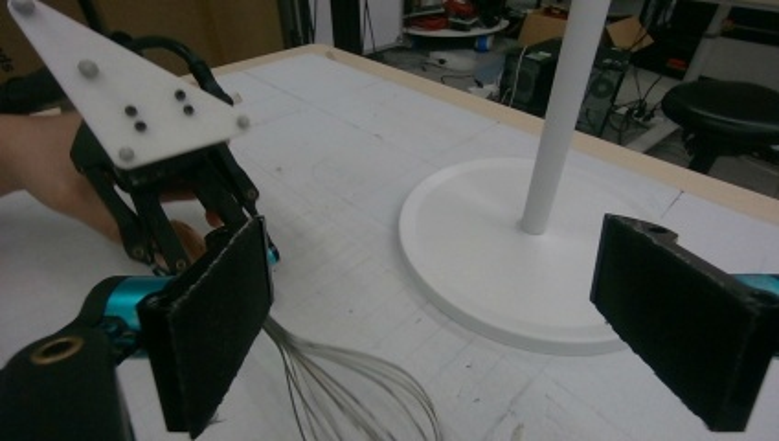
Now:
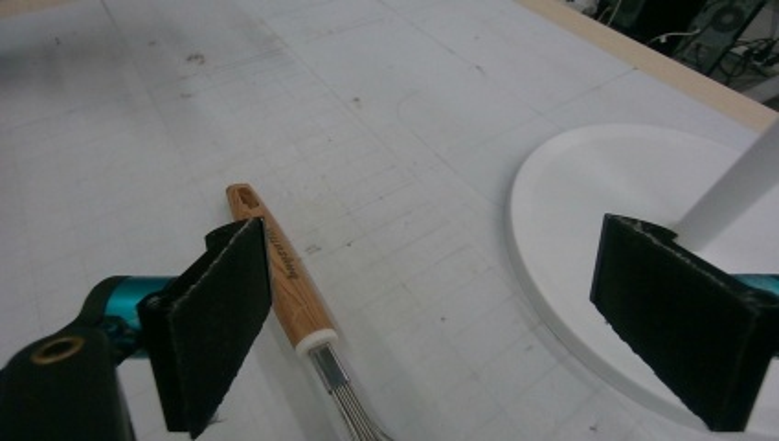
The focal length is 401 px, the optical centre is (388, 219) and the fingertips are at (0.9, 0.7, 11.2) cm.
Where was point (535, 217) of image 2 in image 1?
[419, 229]
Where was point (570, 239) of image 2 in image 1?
[447, 241]
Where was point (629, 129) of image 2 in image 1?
[490, 162]
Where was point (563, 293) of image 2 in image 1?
[444, 281]
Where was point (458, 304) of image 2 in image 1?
[362, 299]
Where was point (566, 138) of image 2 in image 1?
[443, 173]
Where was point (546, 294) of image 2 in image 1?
[428, 280]
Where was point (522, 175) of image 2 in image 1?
[408, 202]
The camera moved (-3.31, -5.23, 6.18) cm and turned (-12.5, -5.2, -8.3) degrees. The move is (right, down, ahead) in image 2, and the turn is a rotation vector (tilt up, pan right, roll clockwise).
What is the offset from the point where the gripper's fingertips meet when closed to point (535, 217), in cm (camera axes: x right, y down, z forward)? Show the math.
Match in image 1: (419, 229)
Lens distortion: small
Corrected for the turn = (419, 229) rotated by (12.5, 5.2, 8.3) degrees = (461, 148)
Parallax in x = 461 - 535 = -74 px
Pixels from centre = 461 - 388 = 73 px
Depth = (focal length * move right - pixels from centre * move ahead) / parallax = (401 * (-3.31) - 73 * 6.18) / (-74) = (-1327.31 - 451.14) / (-74) = -1778.45 / (-74) = 24.0 cm
Right of the camera = (x - centre x) * depth / focal length = (535 - 388) * 24.0 / 401 = 8.8 cm
Down from the camera = (y - centre y) * depth / focal length = (217 - 219) * 24.0 / 401 = -0.1 cm
Offset = (right, down, depth) - fingertips = (8.8, -0.1, 24.0) - (0.9, 0.7, 11.2) = (7.9, -0.8, 12.8) cm
Between the fingers? no
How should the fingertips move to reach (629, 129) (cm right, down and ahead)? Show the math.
Match in image 1: (490, 162)
Lens distortion: small
Corrected for the turn = (490, 162) rotated by (12.5, 5.2, 8.3) degrees = (551, 85)
Parallax in x = 551 - 629 = -78 px
Pixels from centre = 551 - 388 = 163 px
Depth = (focal length * move right - pixels from centre * move ahead) / parallax = (401 * (-3.31) - 163 * 6.18) / (-78) = (-1327.31 - 1007.34) / (-78) = -2334.65 / (-78) = 29.9 cm
Right of the camera ~ 18.1 cm
Down from the camera ~ -6.8 cm
Offset = (right, down, depth) - fingertips = (18.1, -6.8, 29.9) - (0.9, 0.7, 11.2) = (17.2, -7.5, 18.7) cm
Between the fingers? no
